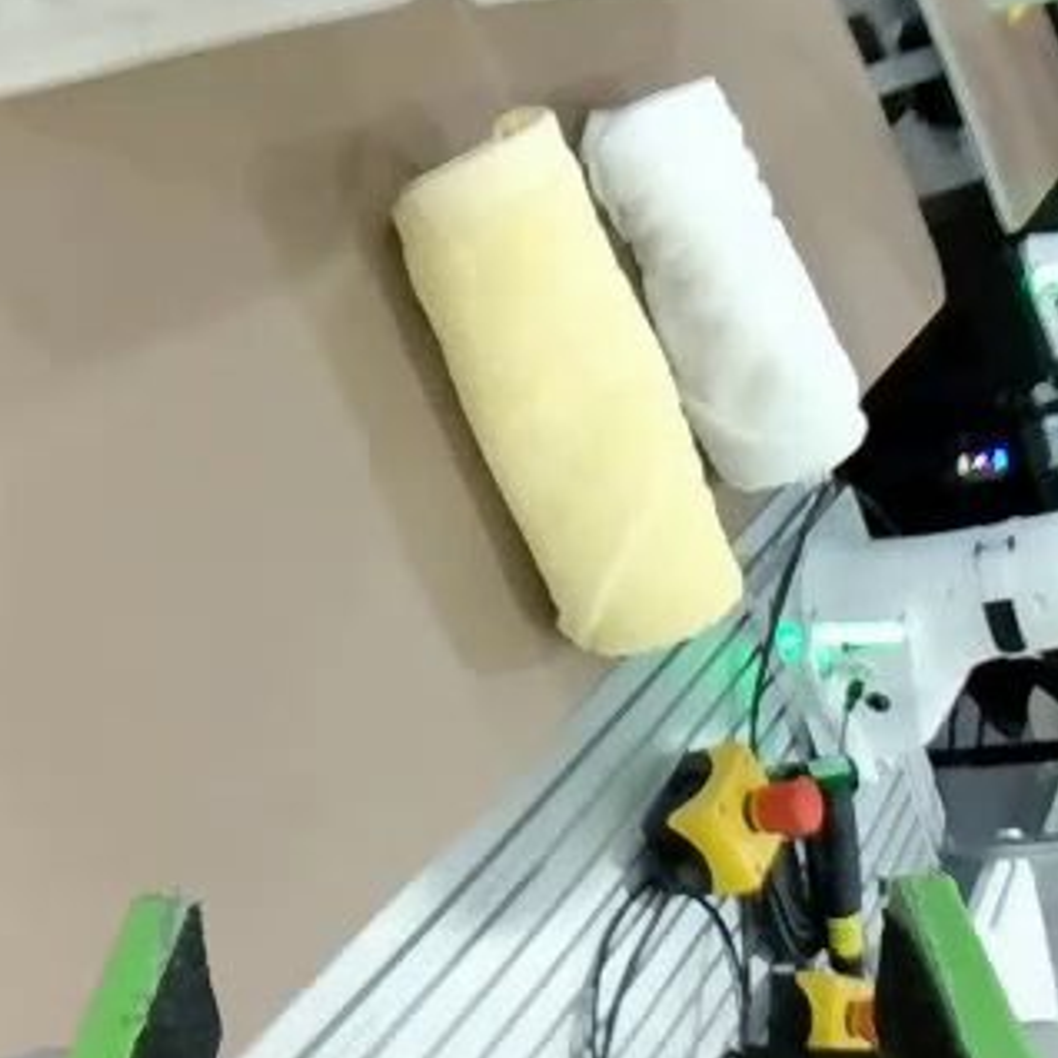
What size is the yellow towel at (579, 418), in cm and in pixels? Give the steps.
True size ≈ 20.8 cm
Edges: (464, 157), (677, 641)
Apparent size = √((677 - 464)² + (641 - 157)²) = 529 px
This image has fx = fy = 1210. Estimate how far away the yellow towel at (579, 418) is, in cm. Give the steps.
Depth = focal length · true size / apparent size = 1210 · 20.8 / 529 = 47.6 cm
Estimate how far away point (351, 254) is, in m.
0.456
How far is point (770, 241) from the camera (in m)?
0.579
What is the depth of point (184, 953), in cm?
12.7
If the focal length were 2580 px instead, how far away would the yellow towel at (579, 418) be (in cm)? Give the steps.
Depth = focal length · true size / apparent size = 2580 · 20.8 / 529 = 101.4 cm
